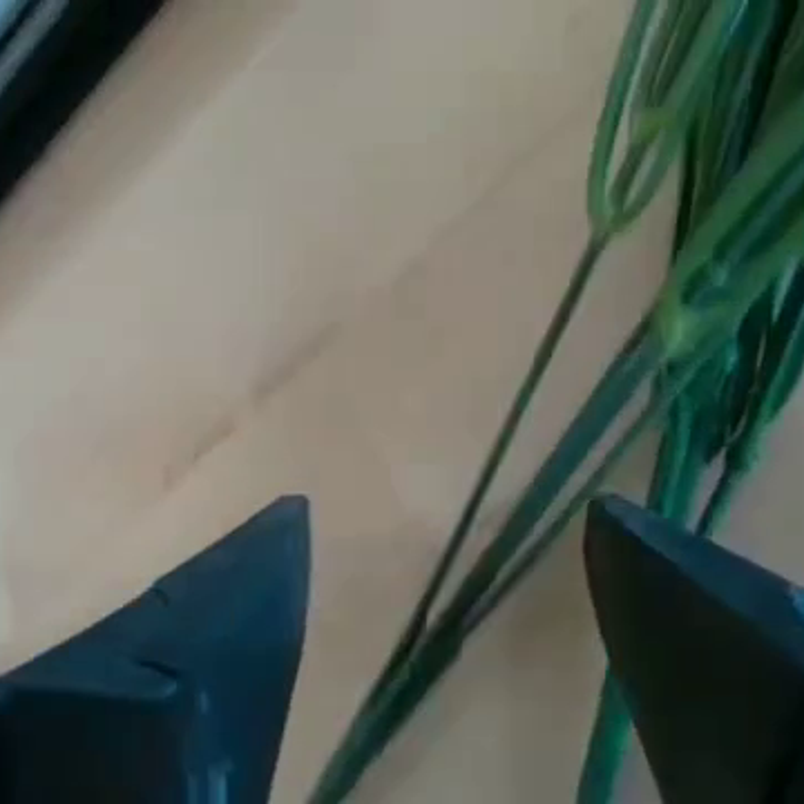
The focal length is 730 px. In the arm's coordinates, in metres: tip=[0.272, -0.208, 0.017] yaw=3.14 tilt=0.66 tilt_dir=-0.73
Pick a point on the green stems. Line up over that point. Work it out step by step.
Green stems: pixel (693, 336)
Spot straight below the gripper: (521, 507)
Offset right in the picture ~ 0.030 m
Offset up in the picture ~ 0.029 m
Picture right, in the arm's axes = (cos(yaw), sin(yaw)) = (cos(3.14), sin(3.14)) = (-1.000, 0.002)
Picture up, in the arm's axes = (-sin(yaw), cos(yaw)) = (-0.002, -1.000)
Move = offset right * picture right + offset up * picture up = 0.030 * (-1.000, 0.002) + 0.029 * (-0.002, -1.000) = (-0.030, -0.029) m
Target = tip + move = (0.272, -0.208) + (-0.030, -0.029) = (0.242, -0.237) m
Length of the move = sqrt((-0.030)**2 + (-0.029)**2) = 0.042 m
Lined up to begin with (within 0.02 m)? 0.042 >= 0.02, so no
